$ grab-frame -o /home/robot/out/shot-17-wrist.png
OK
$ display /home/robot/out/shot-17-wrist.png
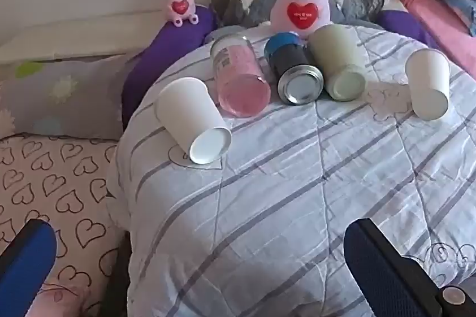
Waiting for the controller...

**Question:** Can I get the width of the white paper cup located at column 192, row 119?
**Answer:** 60 millimeters

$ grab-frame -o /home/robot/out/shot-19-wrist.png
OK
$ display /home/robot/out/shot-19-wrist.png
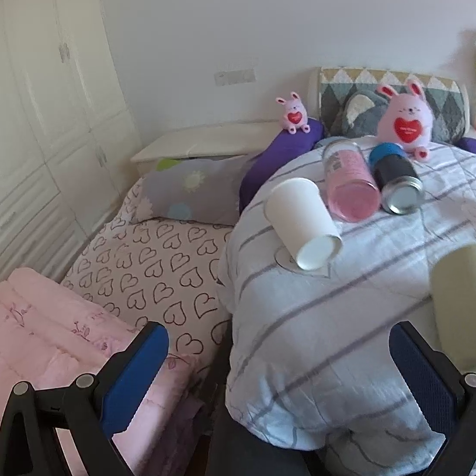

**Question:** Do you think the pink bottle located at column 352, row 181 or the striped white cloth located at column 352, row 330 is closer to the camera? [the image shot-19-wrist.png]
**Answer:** the striped white cloth

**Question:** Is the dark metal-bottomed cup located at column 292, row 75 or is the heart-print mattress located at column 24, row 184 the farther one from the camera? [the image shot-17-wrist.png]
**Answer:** the heart-print mattress

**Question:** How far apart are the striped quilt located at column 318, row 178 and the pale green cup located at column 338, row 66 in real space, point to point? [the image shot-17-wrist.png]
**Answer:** 169 millimeters

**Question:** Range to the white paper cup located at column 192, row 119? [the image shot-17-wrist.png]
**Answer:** 380 millimeters

